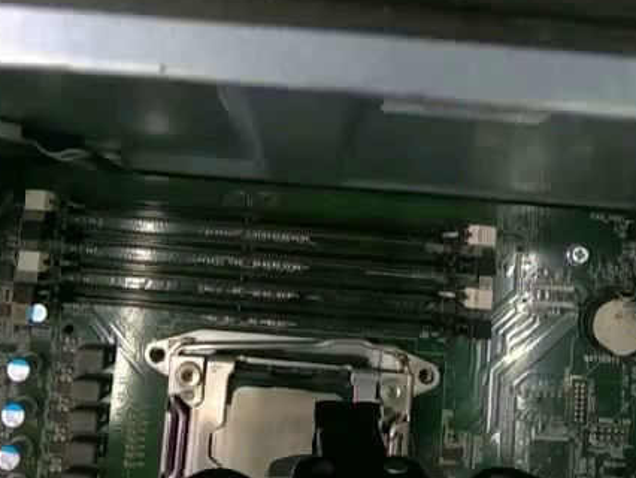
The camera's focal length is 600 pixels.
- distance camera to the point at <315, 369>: 20.6 centimetres
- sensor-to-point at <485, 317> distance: 19.9 centimetres
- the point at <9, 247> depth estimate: 20.8 centimetres
